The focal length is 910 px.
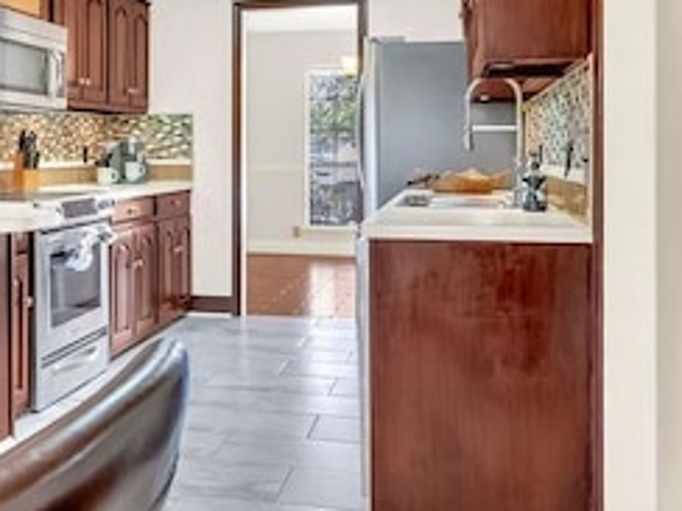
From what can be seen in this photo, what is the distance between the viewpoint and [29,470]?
56 centimetres

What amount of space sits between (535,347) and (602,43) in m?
0.83

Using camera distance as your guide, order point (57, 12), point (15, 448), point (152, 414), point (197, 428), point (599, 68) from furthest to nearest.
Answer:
point (57, 12), point (197, 428), point (599, 68), point (152, 414), point (15, 448)

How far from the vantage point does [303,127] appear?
9.98 metres

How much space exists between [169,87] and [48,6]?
1.64 metres

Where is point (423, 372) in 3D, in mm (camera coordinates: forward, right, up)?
(2669, 213, -321)

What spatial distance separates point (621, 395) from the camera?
2.52 meters

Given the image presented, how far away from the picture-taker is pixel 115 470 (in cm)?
66

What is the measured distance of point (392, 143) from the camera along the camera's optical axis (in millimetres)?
5135

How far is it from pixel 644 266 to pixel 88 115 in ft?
14.4

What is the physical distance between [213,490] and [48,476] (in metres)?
2.58

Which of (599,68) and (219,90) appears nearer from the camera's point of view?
(599,68)

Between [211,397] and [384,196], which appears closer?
[211,397]

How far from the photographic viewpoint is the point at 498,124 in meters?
5.34

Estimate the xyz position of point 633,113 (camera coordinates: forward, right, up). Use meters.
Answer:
(2.45, 0.72, 0.37)

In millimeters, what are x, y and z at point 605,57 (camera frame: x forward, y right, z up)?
(2454, 662, 516)

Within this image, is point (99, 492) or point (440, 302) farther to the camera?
point (440, 302)

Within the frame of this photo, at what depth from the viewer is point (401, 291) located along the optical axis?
8.70ft

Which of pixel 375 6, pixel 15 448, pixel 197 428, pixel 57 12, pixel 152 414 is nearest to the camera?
pixel 15 448

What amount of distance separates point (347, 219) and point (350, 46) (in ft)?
6.14

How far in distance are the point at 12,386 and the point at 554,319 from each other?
2.00 m

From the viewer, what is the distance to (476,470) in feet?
8.79

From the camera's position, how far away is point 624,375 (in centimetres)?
251
